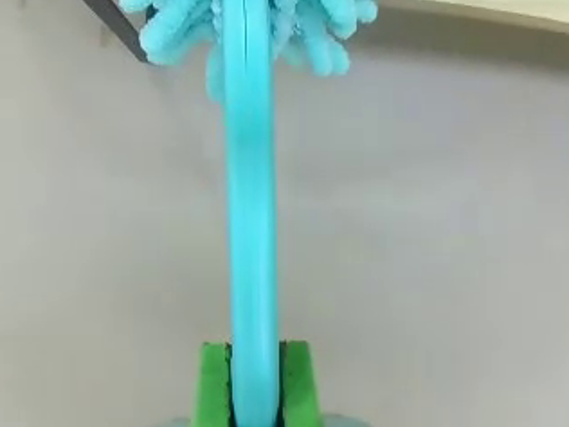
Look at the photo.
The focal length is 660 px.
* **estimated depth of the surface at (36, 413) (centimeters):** 38.7
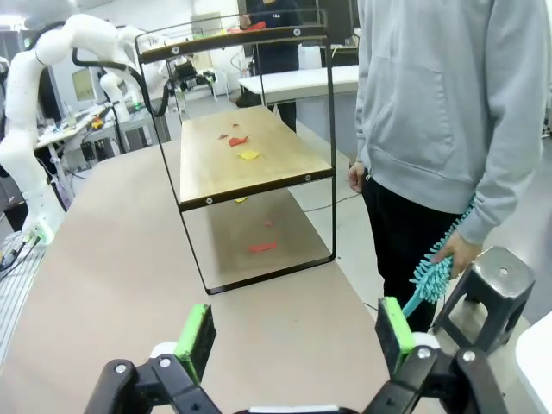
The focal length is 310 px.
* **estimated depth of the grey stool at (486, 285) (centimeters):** 81.4
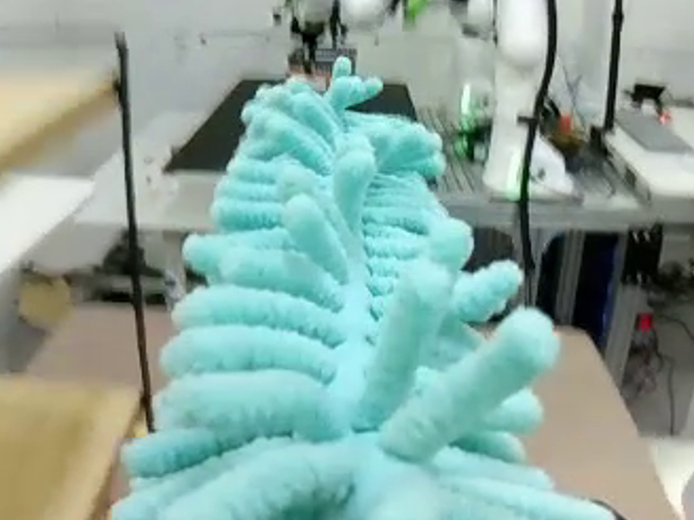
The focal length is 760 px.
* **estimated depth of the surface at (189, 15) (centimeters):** 300.0
